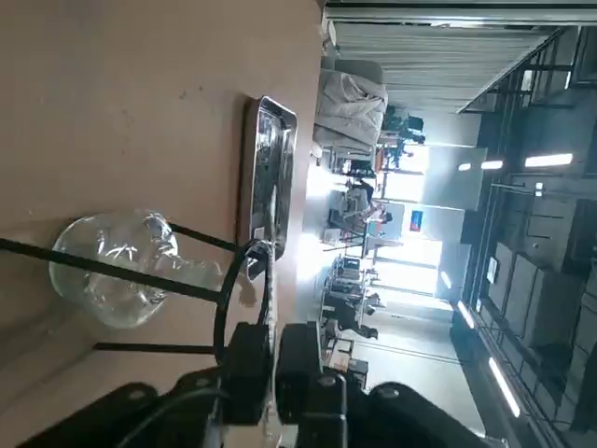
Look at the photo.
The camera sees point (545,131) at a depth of sixteen feet.
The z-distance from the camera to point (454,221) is nineteen feet.
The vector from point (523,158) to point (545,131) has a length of two feet.
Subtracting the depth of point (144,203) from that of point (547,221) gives fourteen feet.
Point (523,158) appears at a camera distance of eighteen feet.
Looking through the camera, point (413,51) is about fifteen feet away.
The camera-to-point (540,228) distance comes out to sixteen feet.
